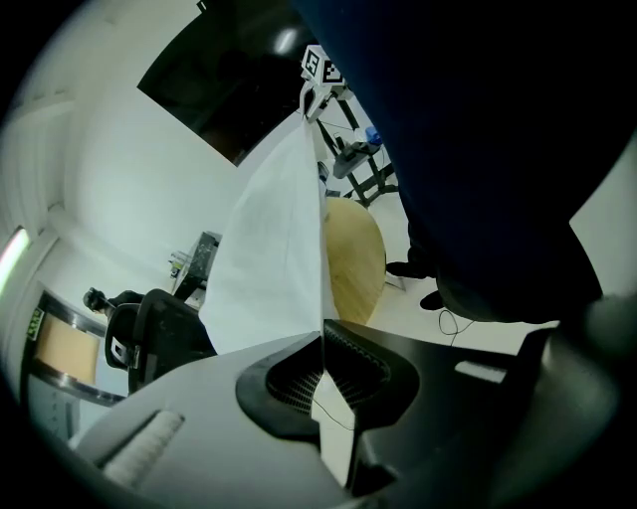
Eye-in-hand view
Need depth of the spot at (352, 165) from the camera. Reply in plain English.
0.734 m from the camera.
how far apart the spot at (209, 185) and the spot at (358, 188)
Reply in plain English.
Estimated: 1.206 m.
Which is closer to where the photo was taken from, the spot at (188, 200) or the small round tan wooden worktop? Reply in plain English.
The small round tan wooden worktop is in front.
